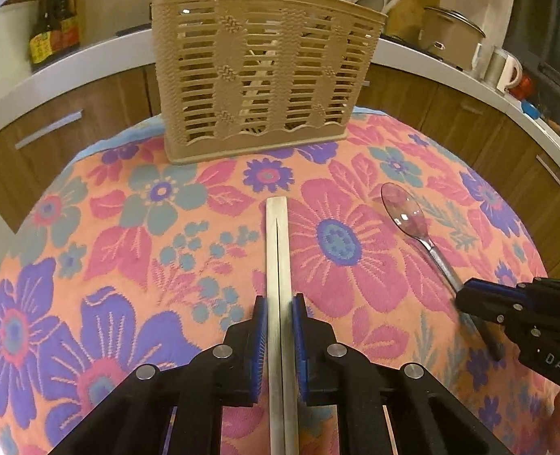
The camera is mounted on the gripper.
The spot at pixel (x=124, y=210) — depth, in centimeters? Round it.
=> roughly 16 centimeters
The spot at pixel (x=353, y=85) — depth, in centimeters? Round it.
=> roughly 20 centimeters
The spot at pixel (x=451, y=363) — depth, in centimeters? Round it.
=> roughly 11 centimeters
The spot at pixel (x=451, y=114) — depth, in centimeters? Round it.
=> roughly 52 centimeters
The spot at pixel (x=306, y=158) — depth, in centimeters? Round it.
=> roughly 22 centimeters
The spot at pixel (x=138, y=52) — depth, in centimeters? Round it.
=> roughly 22 centimeters
